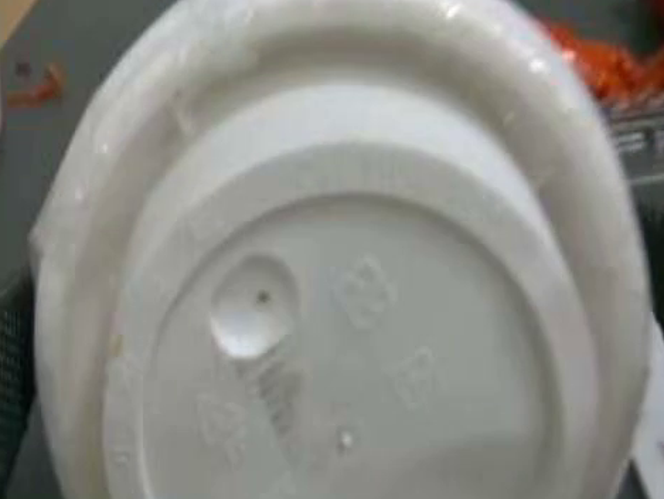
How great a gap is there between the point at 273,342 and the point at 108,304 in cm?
2.3

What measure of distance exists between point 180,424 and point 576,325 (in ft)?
0.16

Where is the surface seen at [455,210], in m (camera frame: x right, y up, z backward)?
(0.013, 0.003, -0.077)

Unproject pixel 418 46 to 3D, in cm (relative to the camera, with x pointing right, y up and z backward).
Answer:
(0.9, 1.7, -7.7)

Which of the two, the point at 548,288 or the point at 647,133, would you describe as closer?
the point at 548,288

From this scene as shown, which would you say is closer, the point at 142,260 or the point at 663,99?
the point at 142,260

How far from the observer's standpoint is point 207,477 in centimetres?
8.7

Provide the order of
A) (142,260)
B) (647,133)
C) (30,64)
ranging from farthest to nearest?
(30,64), (647,133), (142,260)

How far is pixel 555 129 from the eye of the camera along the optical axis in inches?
3.16

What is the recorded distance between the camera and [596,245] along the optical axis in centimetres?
8.5

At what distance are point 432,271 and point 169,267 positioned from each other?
0.03m

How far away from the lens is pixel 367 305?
3.29 inches

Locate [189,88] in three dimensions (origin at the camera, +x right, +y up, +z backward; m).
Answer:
(-0.017, 0.014, -0.081)

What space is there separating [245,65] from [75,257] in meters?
0.03

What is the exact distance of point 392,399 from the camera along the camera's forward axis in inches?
3.50

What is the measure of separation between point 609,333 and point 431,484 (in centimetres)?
2.6

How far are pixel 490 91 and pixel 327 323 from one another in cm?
2.7

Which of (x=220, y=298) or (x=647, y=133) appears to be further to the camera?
(x=647, y=133)

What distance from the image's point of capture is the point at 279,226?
0.255 ft

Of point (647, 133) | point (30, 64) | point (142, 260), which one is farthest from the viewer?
point (30, 64)

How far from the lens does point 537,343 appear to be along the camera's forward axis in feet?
0.28

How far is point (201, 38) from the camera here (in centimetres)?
8.0

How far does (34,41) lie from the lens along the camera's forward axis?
30.1 centimetres
